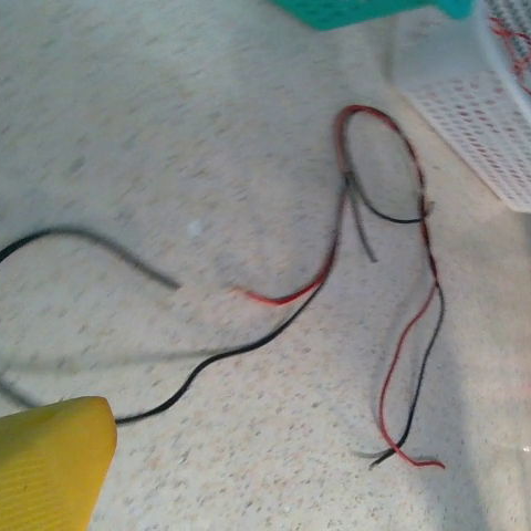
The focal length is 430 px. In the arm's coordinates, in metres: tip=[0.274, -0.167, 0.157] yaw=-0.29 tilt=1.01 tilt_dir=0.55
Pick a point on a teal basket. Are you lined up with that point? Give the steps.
Teal basket: pixel (321, 19)
Going straight down, the gripper lands at: (93, 386)
Error right in the picture ≈ 0.115 m
Error up in the picture ≈ 0.247 m
Picture right, in the arm's axes = (cos(yaw), sin(yaw)) = (cos(-0.29), sin(-0.29)) = (0.958, -0.286)
Picture up, in the arm's axes = (-sin(yaw), cos(yaw)) = (0.286, 0.958)
Move = error right * picture right + error up * picture up = 0.115 * (0.958, -0.286) + 0.247 * (0.286, 0.958) = (0.181, 0.204) m
New position = tip + move = (0.274, -0.167) + (0.181, 0.204) = (0.455, 0.037) m
Distance to move = sqrt(0.181^2 + 0.204^2) = 0.273 m
Lined up (within 0.02 m)? 0.273 >= 0.02, so no
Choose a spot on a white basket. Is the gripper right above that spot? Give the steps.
White basket: pixel (454, 66)
Going straight down, the gripper lands at: (93, 386)
Error right in the picture ≈ 0.204 m
Error up in the picture ≈ 0.229 m
Picture right, in the arm's axes = (cos(yaw), sin(yaw)) = (cos(-0.29), sin(-0.29)) = (0.958, -0.286)
Picture up, in the arm's axes = (-sin(yaw), cos(yaw)) = (0.286, 0.958)
Move = error right * picture right + error up * picture up = 0.204 * (0.958, -0.286) + 0.229 * (0.286, 0.958) = (0.261, 0.161) m
New position = tip + move = (0.274, -0.167) + (0.261, 0.161) = (0.535, -0.006) m
Distance to move = sqrt(0.261^2 + 0.161^2) = 0.307 m
Lined up (within 0.02 m)? 0.307 >= 0.02, so no
